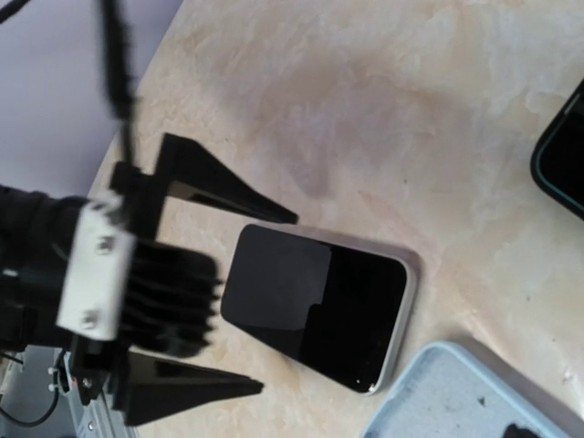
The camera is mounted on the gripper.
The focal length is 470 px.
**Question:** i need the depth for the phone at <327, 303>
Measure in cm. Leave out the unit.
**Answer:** 25.3

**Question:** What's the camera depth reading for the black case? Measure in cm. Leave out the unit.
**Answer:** 17.2

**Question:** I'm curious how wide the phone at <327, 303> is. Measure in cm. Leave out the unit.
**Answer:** 7.0

